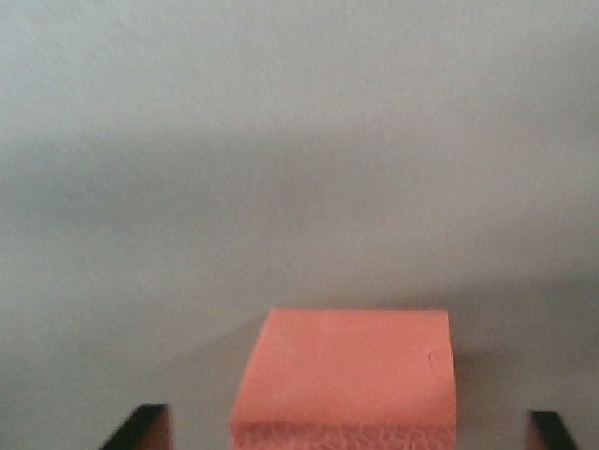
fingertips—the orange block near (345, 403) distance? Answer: 16 millimetres.
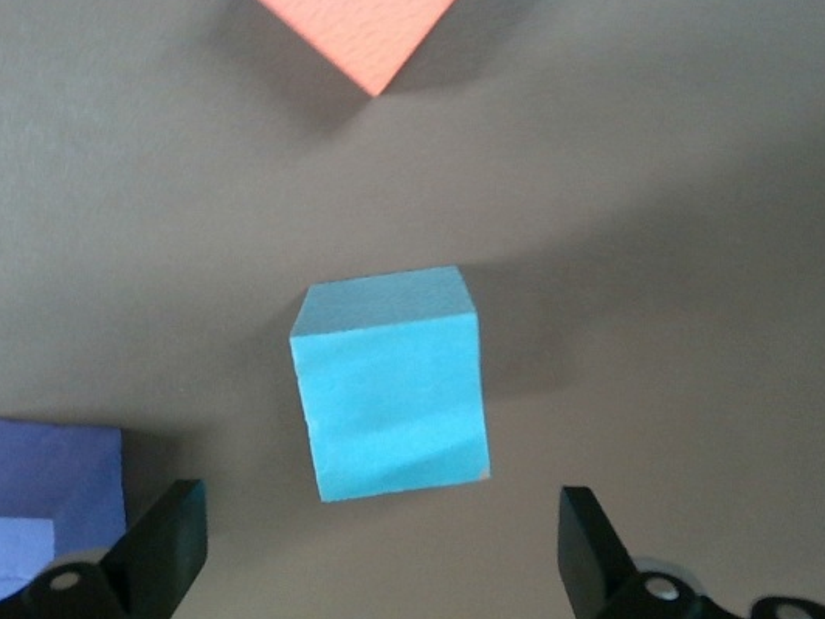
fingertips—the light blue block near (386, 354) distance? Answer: 47 millimetres.
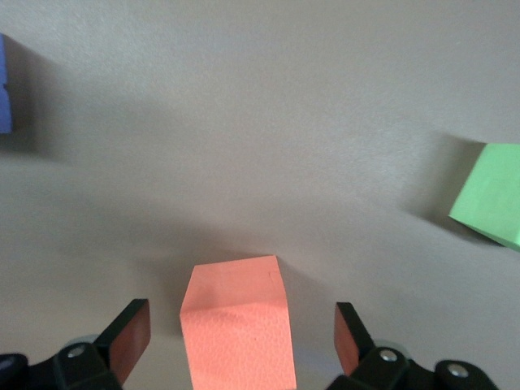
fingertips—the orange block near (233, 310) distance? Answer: 6 millimetres.
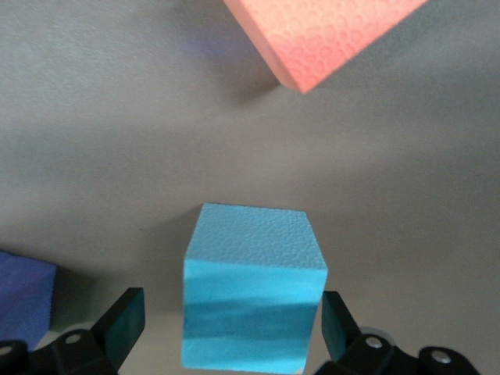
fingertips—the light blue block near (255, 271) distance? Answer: 55 millimetres.
